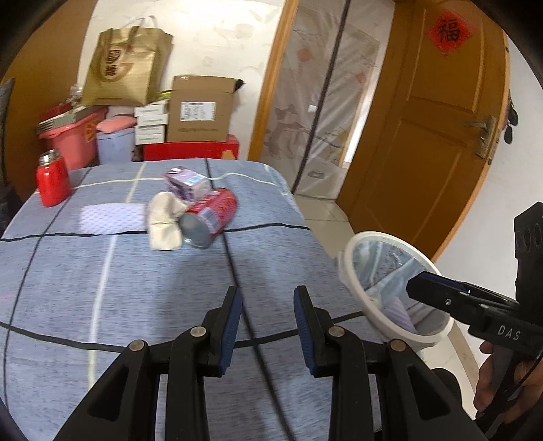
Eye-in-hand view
The camera's distance to the blue checked tablecloth at pixel (x=102, y=288) comes out to 17 centimeters.
The crumpled cream tissue at pixel (x=165, y=221) is at a depth of 22 centimeters.
Out of pixel (x=321, y=197) and the small purple carton at pixel (x=187, y=183), closest to the camera is the small purple carton at pixel (x=187, y=183).
